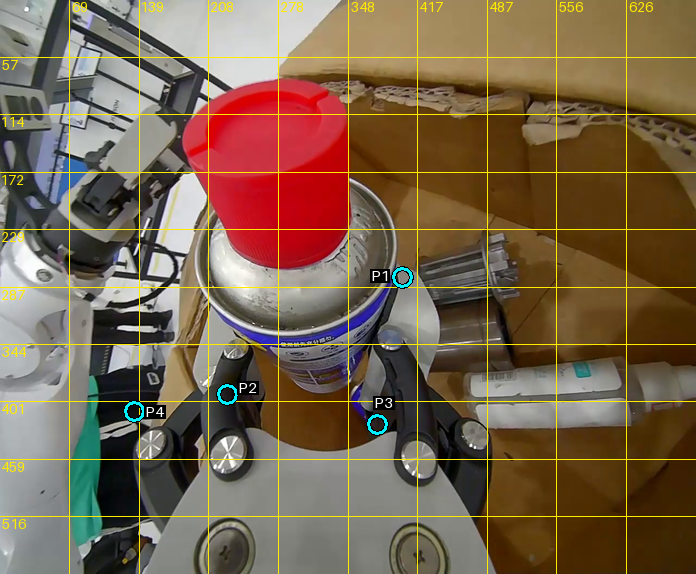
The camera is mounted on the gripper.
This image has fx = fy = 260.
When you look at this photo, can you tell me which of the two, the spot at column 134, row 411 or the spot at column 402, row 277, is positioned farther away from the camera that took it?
the spot at column 134, row 411
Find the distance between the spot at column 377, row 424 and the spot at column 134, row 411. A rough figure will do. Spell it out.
seven hundred twenty-nine millimetres
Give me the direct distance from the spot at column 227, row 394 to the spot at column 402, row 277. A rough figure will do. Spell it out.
seventy-nine millimetres
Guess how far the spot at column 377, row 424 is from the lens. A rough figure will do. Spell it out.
eighty-nine millimetres
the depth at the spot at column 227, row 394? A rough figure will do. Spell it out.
seventy-seven millimetres
